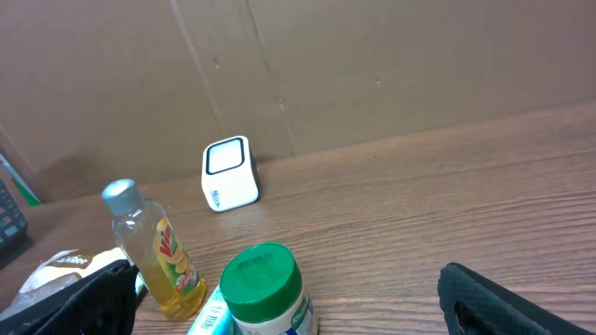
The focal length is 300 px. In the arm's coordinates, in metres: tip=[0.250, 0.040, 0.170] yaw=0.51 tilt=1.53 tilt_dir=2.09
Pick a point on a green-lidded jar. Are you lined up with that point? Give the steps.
Green-lidded jar: pixel (265, 288)
Going straight down, the gripper lands: below the picture
Offset right in the picture ≈ -0.054 m
Offset up in the picture ≈ 0.094 m
Picture right, in the arm's axes = (cos(yaw), sin(yaw)) = (cos(0.51), sin(0.51)) = (0.873, 0.488)
Picture up, in the arm's axes = (-sin(yaw), cos(yaw)) = (-0.488, 0.873)
Move = offset right × picture right + offset up × picture up = -0.054 × (0.873, 0.488) + 0.094 × (-0.488, 0.873) = (-0.093, 0.056) m
New position = tip + move = (0.250, 0.040) + (-0.093, 0.056) = (0.157, 0.096) m
Distance to move = √((-0.093)² + 0.056²) = 0.109 m
Lined up (within 0.02 m)? 0.109 ≥ 0.02, so no
